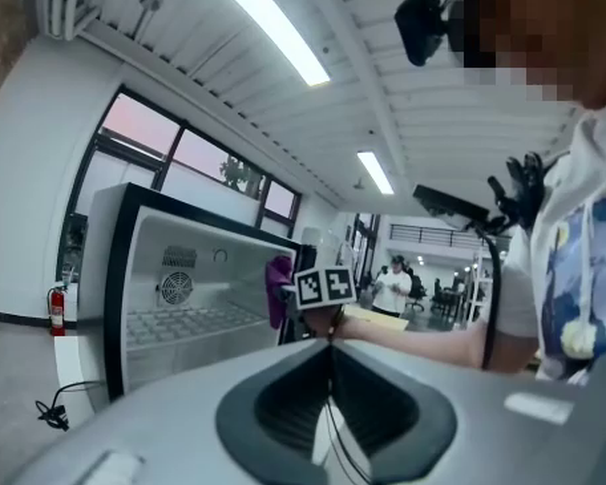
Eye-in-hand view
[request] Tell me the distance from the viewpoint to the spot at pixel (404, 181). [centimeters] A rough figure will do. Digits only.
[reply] 252
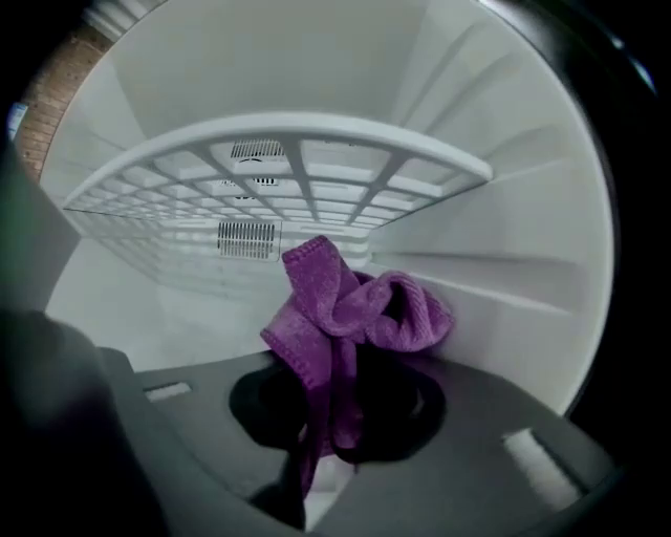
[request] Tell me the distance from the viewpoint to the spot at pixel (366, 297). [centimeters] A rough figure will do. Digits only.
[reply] 8
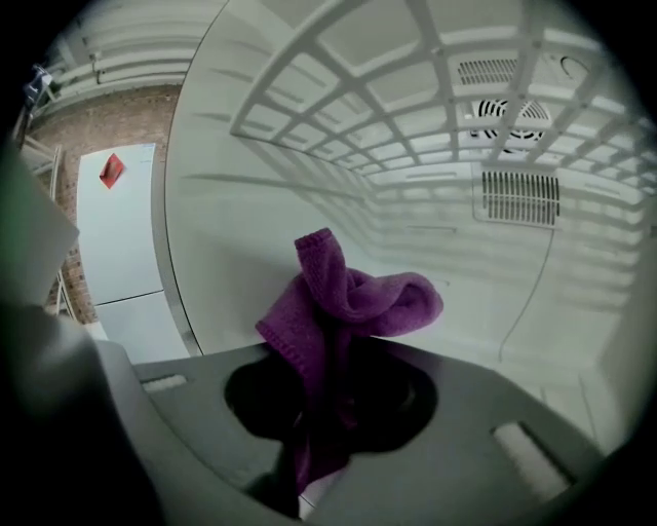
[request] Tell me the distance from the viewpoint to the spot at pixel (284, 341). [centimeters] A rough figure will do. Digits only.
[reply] 7
